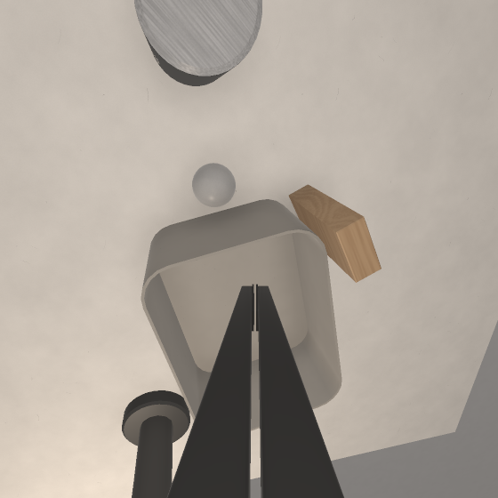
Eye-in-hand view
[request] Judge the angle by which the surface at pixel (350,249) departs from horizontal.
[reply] 0 deg
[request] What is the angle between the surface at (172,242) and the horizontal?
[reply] 90 deg
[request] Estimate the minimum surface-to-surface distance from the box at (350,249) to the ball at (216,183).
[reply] 6.6cm
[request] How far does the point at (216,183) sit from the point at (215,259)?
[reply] 10.4cm
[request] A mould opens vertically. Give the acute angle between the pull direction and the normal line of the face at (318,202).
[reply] 90 deg
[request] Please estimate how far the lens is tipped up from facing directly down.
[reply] 27 deg
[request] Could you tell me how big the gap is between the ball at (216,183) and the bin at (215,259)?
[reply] 1.3cm
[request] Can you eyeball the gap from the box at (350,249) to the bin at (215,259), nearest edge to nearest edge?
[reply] 0.7cm
